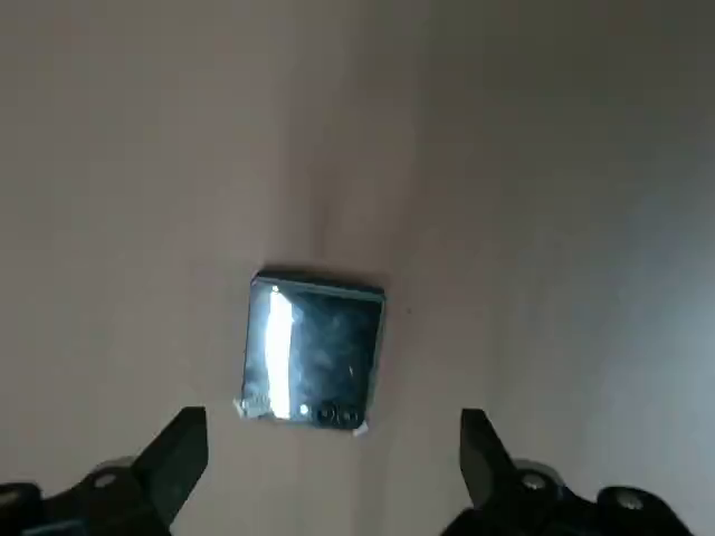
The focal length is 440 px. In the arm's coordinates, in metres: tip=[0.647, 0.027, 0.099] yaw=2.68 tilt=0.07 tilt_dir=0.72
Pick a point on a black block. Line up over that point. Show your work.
Black block: at (313, 351)
Where the gripper would land: (350, 337)
Offset right in the image ≈ -0.021 m
Offset up in the image ≈ -0.008 m
Image right, in the arm's axes = (cos(yaw), sin(yaw)) = (cos(2.68), sin(2.68)) = (-0.895, 0.445)
Image up, in the arm's axes = (-sin(yaw), cos(yaw)) = (-0.445, -0.895)
Move = offset right × image right + offset up × image up = -0.021 × (-0.895, 0.445) + (-0.008) × (-0.445, -0.895) = (0.022, -0.002) m
Goal = tip + move = (0.647, 0.027) + (0.022, -0.002) = (0.669, 0.025) m
Length of the move = √(0.022² + (-0.002)²) = 0.022 m
Already lined up (within 0.02 m)? 0.022 ≥ 0.02, so no
